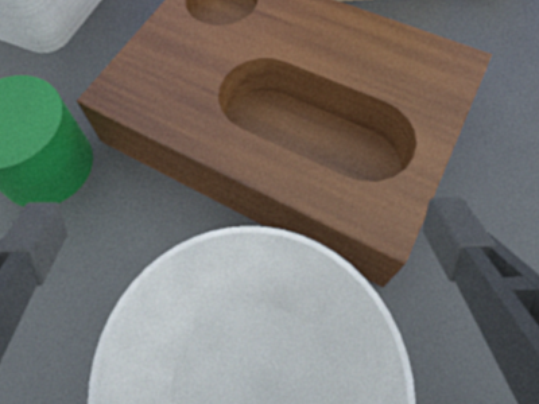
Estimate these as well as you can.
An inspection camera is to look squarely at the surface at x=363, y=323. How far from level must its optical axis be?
~15 degrees

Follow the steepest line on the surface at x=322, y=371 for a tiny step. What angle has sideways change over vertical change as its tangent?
~89 degrees

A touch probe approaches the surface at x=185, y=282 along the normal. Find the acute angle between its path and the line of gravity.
~69 degrees

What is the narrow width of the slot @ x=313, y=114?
~1.3in

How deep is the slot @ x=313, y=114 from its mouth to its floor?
~0.8in

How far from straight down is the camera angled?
~23 degrees

